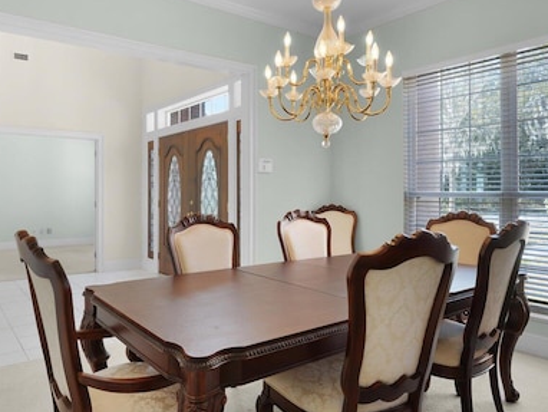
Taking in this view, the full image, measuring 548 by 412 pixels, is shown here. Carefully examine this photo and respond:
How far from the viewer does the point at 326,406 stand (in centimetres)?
153

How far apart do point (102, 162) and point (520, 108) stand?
496 cm

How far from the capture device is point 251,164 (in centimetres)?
409

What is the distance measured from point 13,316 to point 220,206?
2.32m

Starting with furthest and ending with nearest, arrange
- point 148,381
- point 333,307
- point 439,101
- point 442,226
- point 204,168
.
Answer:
point 204,168, point 439,101, point 442,226, point 333,307, point 148,381

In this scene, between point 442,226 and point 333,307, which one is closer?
point 333,307

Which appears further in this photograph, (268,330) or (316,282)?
(316,282)

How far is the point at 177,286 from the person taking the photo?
2.00 meters

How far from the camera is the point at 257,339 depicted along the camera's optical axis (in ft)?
4.36

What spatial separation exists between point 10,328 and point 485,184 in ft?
13.4

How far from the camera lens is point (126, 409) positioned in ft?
4.42

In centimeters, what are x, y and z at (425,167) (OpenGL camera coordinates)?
(130, 35, -401)

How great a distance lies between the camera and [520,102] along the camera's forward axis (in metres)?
3.44

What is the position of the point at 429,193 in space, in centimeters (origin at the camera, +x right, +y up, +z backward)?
(131, 12, -396)

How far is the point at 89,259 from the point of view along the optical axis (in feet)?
23.0

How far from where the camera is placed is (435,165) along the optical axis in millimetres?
3941

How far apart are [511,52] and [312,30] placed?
1.80m

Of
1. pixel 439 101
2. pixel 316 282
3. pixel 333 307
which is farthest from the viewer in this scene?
pixel 439 101

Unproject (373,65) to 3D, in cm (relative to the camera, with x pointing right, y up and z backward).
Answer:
(44, 63, -200)

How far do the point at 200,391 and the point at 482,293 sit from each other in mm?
1307

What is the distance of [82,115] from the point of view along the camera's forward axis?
5.84 metres

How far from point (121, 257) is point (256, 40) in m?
3.73
